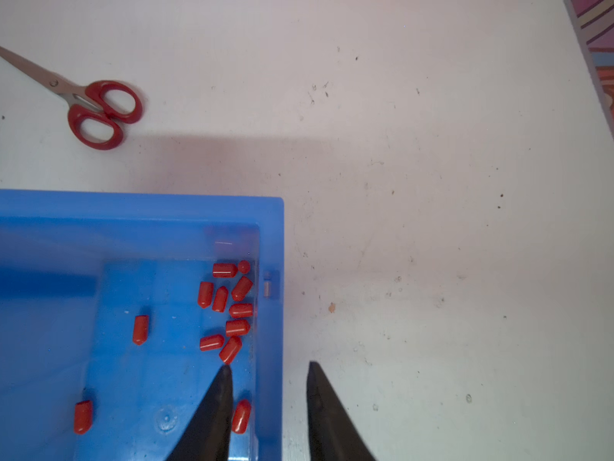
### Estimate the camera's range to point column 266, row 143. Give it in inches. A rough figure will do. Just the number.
10

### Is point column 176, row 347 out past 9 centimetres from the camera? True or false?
true

